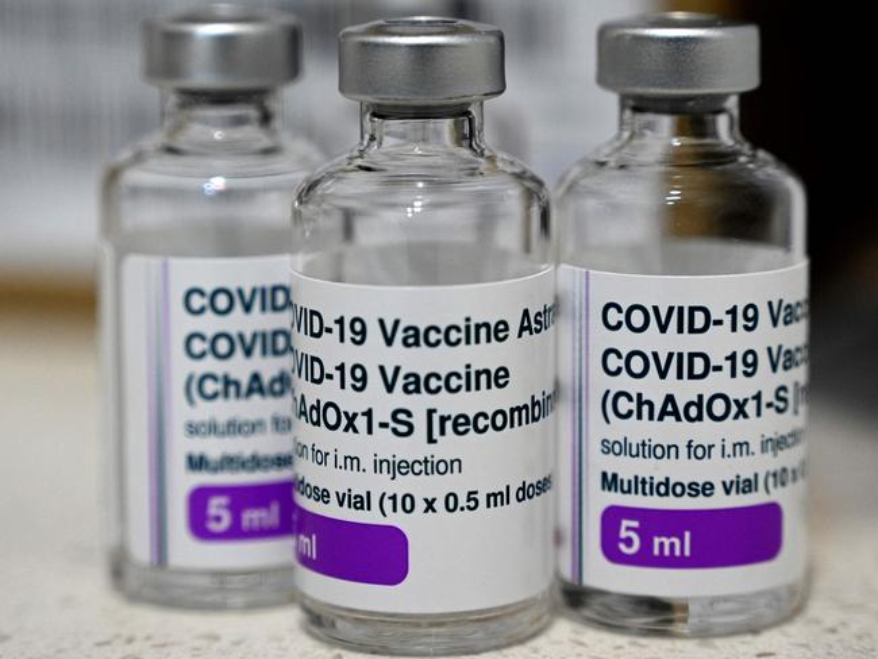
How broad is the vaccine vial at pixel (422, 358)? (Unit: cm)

2.1 cm.

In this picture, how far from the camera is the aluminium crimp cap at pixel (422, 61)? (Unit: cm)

20.8 cm.

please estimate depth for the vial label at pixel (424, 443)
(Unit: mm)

213 mm.

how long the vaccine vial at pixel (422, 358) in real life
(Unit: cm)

5.3 cm.

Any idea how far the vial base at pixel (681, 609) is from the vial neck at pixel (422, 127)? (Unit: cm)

4.7 cm.

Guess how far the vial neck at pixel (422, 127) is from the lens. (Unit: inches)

8.5 in.

